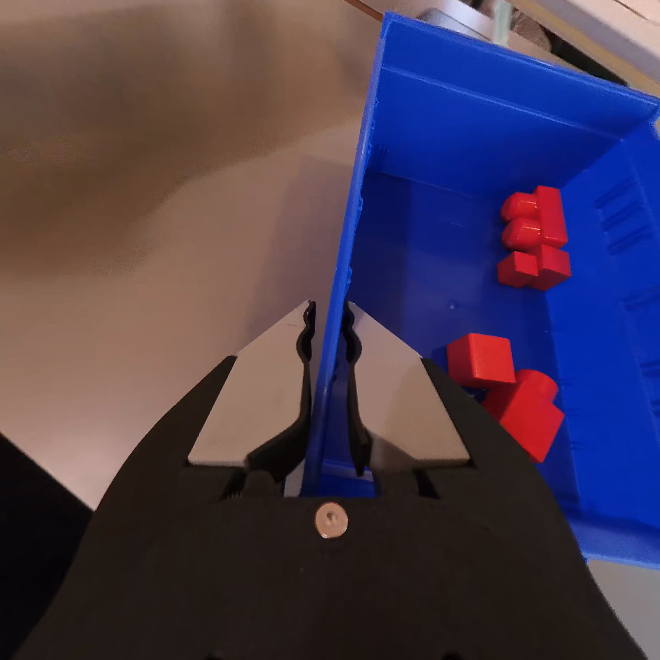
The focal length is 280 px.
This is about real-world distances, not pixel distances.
Point [605, 575] and point [265, 20] are 0.611 metres apart.
Of point [517, 338] and point [56, 540], the lower depth value goes to point [56, 540].
The depth at point [39, 561] is 0.171 metres.
A straight line from point [517, 338] to point [100, 463] would be 0.299 metres long.
Point [100, 463] lies at roughly 0.155 metres from the camera.
Given point [605, 575] and point [265, 20], the farther one from the lens is point [265, 20].
